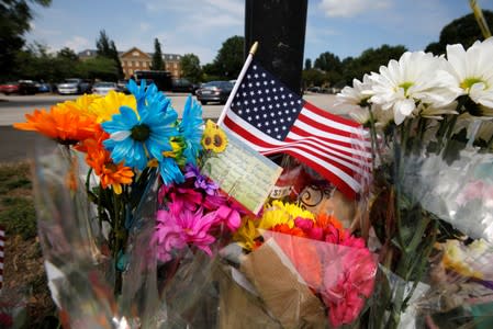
For the blue daisy at pixel (141, 131), the width is 2.5 inches.
The maximum extent of the orange flower at pixel (59, 124) is roughly 2.6 inches.
Measured from the camera, the farther of the white daisy at pixel (413, 84) and the handwritten card at pixel (243, 173) is the handwritten card.
A grasp on the white daisy at pixel (413, 84) requires a jaw opening of about 2.6 inches.
